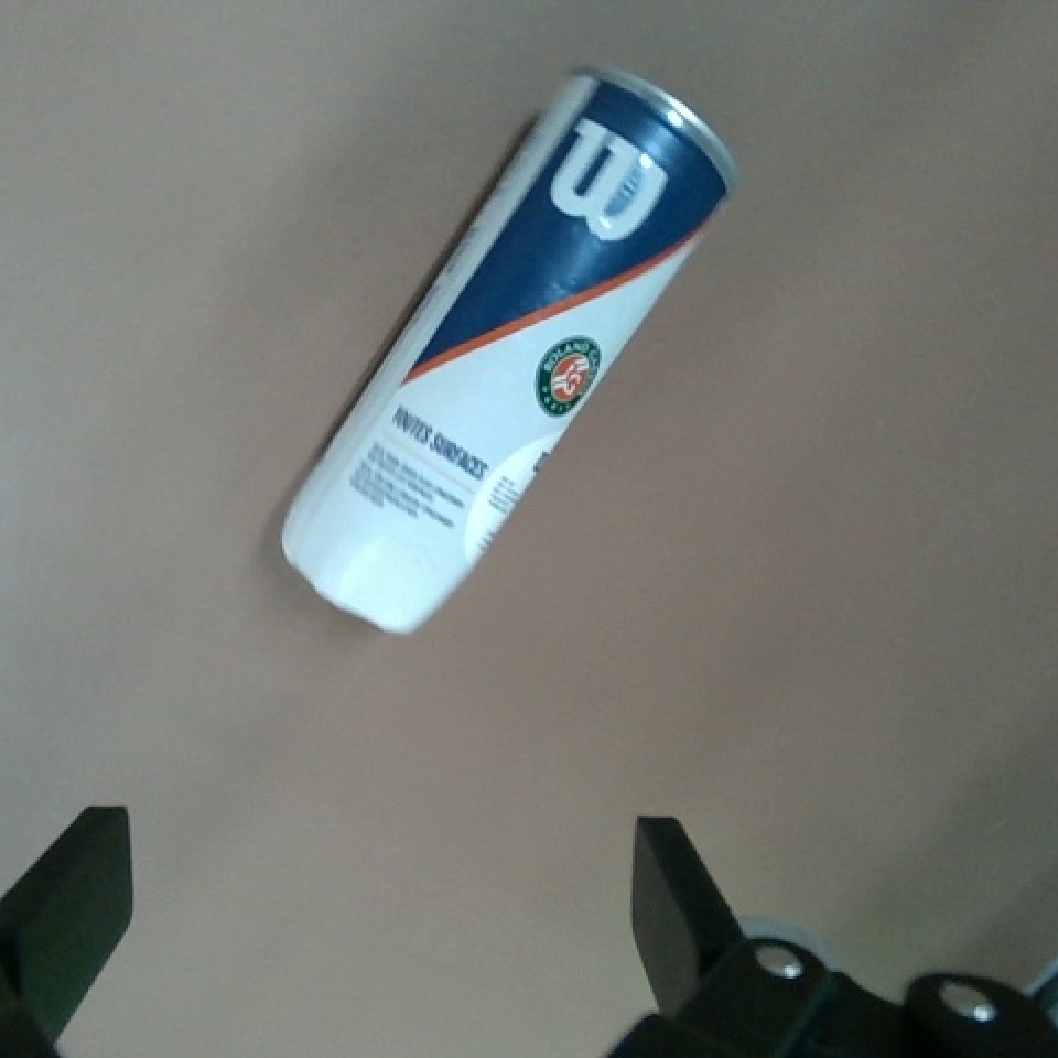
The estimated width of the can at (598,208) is 7.1 cm.
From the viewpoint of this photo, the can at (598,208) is 29.1 cm away.
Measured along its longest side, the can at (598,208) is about 21.3 cm.
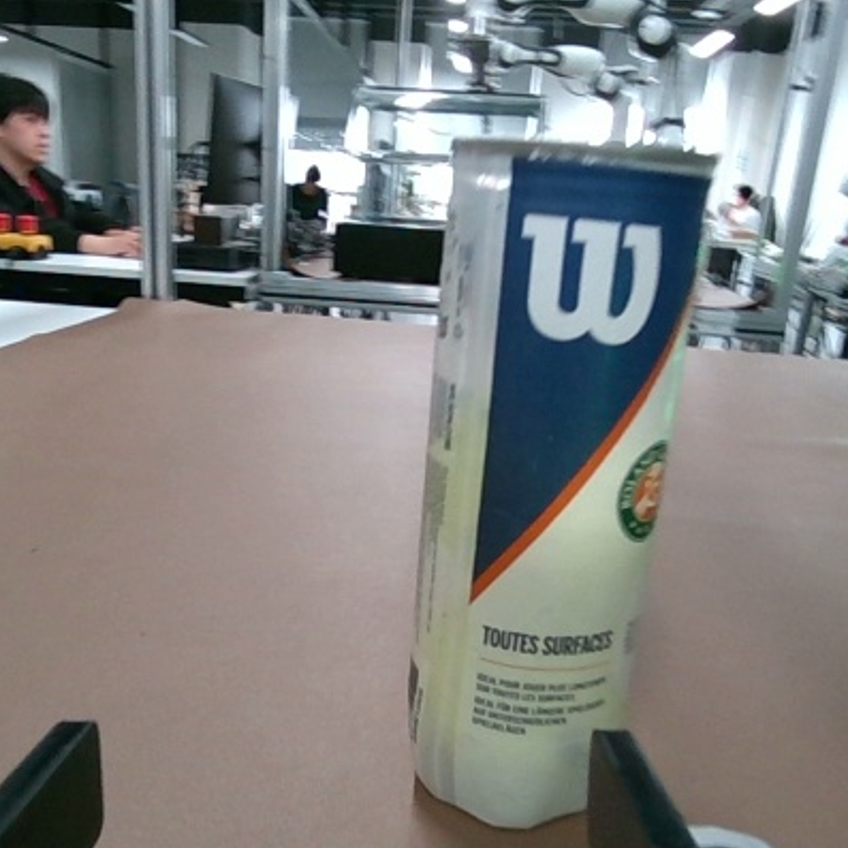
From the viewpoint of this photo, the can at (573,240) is 20.8 cm away.
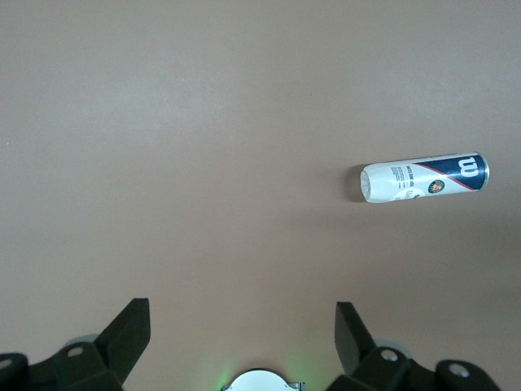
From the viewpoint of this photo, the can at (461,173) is 56.4 cm away.
